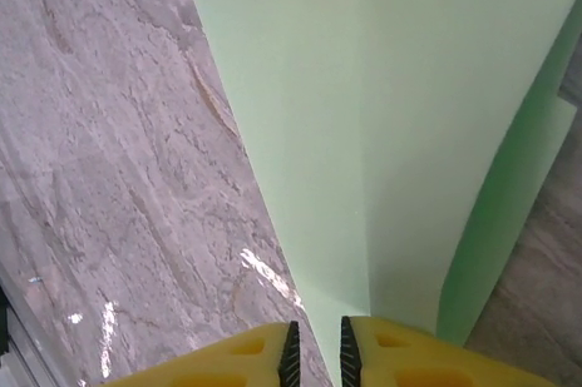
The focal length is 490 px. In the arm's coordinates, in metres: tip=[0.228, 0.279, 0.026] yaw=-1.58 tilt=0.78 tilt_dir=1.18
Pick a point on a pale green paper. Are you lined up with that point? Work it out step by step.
Pale green paper: pixel (384, 11)
Going straight down, the gripper lands at: (365, 314)
Gap right in the picture ≈ 0.005 m
Gap up in the picture ≈ 0.061 m
Picture right, in the arm's axes = (cos(yaw), sin(yaw)) = (cos(-1.58), sin(-1.58)) = (-0.009, -1.000)
Picture up, in the arm's axes = (-sin(yaw), cos(yaw)) = (1.000, -0.009)
Move = gap right × picture right + gap up × picture up = 0.005 × (-0.009, -1.000) + 0.061 × (1.000, -0.009) = (0.061, -0.006) m
Target = tip + move = (0.228, 0.279) + (0.061, -0.006) = (0.289, 0.273) m
Distance to move = √(0.061² + (-0.006)²) = 0.061 m
Lined up (within 0.02 m)? 0.061 ≥ 0.02, so no
